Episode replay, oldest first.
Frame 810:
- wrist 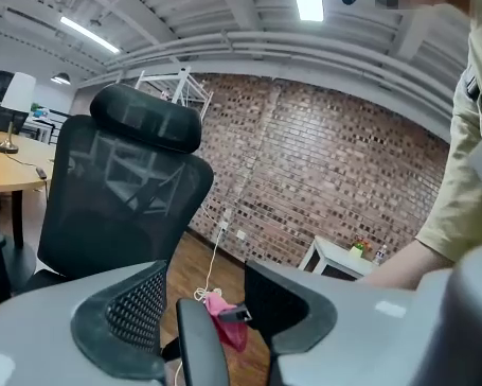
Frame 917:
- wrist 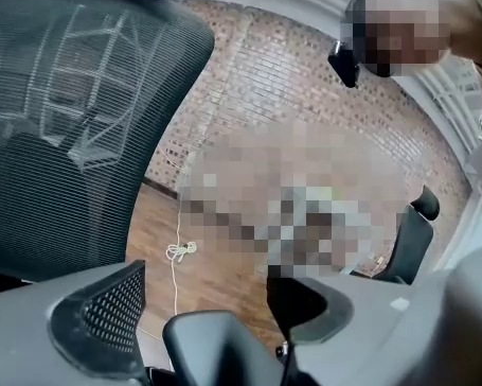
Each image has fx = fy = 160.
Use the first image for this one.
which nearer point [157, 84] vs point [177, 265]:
point [177, 265]
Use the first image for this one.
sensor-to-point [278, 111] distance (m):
1.8
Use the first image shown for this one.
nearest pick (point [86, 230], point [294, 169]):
point [86, 230]
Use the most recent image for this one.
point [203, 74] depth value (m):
1.4
